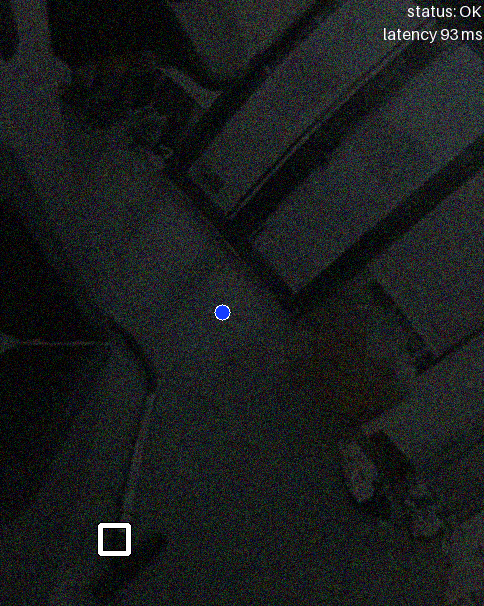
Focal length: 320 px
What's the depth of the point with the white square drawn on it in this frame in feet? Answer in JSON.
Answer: {"answer_ft": 2.1}
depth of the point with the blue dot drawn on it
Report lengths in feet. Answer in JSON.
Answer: {"answer_ft": 5.9}
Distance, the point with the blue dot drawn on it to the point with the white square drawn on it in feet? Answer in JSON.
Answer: {"answer_ft": 4.2}
